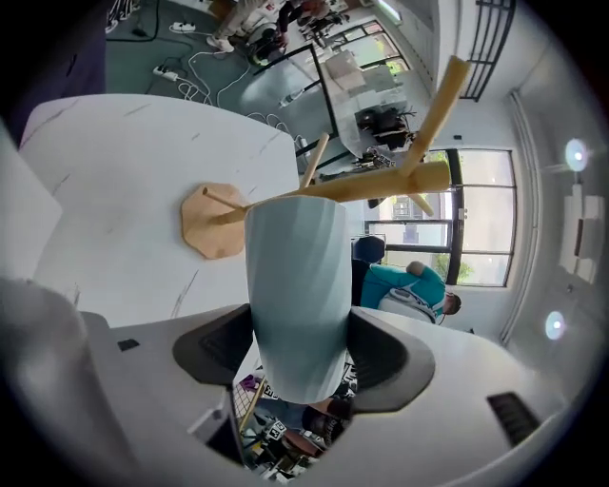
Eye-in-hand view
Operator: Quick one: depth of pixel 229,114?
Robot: I'd say 27.6 centimetres.
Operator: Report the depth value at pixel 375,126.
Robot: 244.7 centimetres.
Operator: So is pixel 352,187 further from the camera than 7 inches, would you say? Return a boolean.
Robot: false
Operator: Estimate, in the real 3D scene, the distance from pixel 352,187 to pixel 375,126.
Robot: 371.5 centimetres
